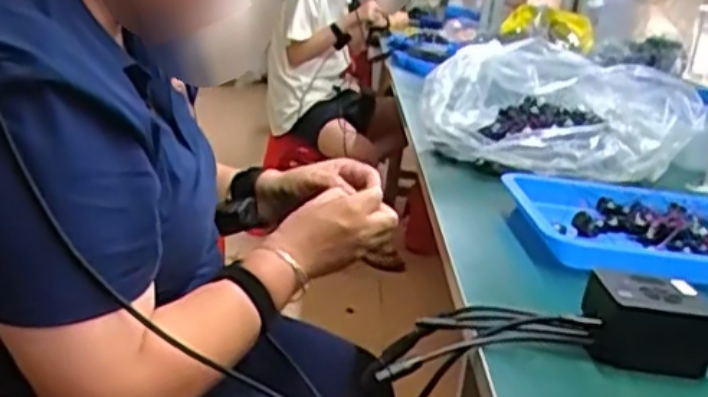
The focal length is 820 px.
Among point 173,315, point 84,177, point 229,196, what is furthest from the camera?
point 229,196

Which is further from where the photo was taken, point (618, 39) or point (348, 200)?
point (618, 39)

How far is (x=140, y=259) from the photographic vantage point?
0.673 meters

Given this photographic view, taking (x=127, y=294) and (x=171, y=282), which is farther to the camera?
(x=171, y=282)

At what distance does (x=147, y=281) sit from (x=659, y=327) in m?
0.396

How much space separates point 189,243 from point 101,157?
182mm

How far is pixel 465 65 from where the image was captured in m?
1.210

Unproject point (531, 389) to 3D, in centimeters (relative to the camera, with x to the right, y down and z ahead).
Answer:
(11.9, 12.7, 55.1)

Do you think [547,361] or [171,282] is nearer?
[547,361]

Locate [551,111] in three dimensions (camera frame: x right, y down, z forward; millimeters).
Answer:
(317, -140, 1325)

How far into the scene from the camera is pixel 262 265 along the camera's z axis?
78.0cm

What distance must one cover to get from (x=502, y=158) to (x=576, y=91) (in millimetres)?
223

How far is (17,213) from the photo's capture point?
24.99 inches

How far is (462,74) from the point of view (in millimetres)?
1200

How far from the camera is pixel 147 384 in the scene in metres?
0.685

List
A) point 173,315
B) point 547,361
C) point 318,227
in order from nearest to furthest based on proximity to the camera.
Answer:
point 547,361 < point 173,315 < point 318,227

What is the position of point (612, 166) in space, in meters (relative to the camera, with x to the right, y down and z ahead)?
(0.349, -0.044, 1.117)

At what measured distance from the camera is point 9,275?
63.7cm

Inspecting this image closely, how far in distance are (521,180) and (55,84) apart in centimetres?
60.4

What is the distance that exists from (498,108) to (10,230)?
2.790 ft

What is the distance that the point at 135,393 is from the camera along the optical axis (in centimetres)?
68.3

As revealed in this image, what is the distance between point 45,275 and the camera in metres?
0.632

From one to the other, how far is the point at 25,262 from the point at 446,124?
0.652 meters
